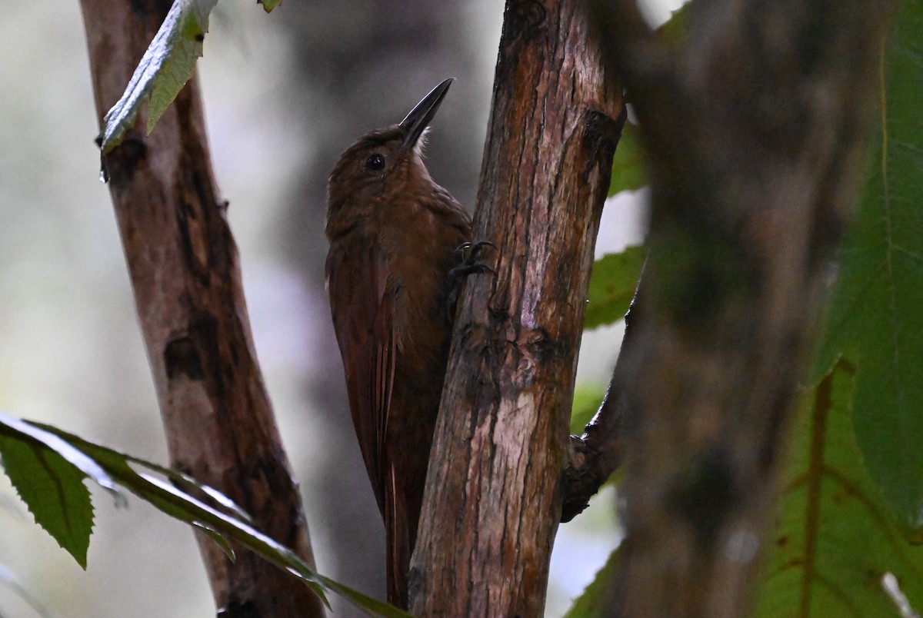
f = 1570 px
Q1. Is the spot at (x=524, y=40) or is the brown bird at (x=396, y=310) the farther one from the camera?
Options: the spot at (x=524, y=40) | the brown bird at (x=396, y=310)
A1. the brown bird at (x=396, y=310)

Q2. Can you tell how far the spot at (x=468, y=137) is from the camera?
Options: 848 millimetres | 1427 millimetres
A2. 848 millimetres

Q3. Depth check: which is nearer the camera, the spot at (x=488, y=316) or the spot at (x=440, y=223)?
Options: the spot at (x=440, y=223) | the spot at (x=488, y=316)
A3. the spot at (x=488, y=316)

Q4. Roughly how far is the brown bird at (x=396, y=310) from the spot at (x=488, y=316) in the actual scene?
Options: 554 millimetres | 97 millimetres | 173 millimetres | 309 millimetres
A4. 173 millimetres

